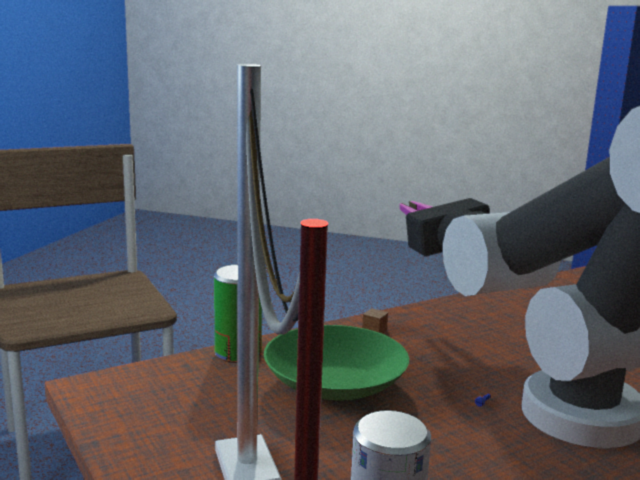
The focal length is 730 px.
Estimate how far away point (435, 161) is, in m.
4.073
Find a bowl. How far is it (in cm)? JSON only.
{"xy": [343, 361], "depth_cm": 100.1}
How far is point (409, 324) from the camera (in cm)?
114.5
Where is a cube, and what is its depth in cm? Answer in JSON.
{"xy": [375, 320], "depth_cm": 109.6}
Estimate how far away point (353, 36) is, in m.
4.026
